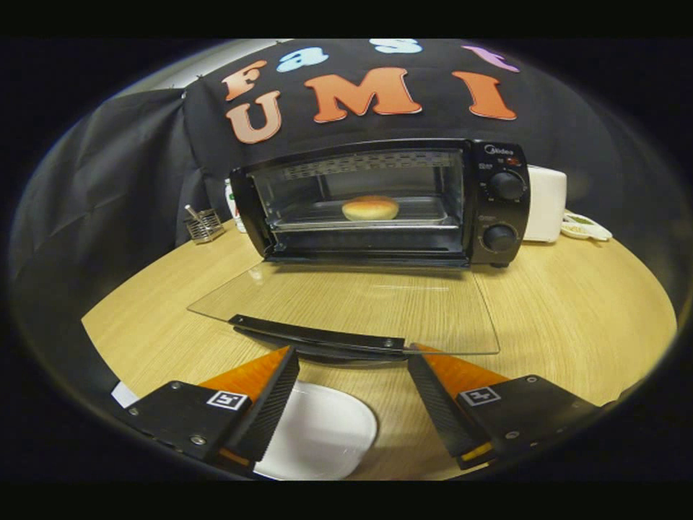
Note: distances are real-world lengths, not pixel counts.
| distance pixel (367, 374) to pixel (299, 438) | 3.0 inches |
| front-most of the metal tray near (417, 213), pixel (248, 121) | The metal tray near (417, 213) |
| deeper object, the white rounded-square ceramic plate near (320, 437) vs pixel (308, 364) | Pixel (308, 364) |
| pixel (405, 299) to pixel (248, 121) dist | 38.6 inches |
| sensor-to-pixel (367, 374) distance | 6.2 inches |
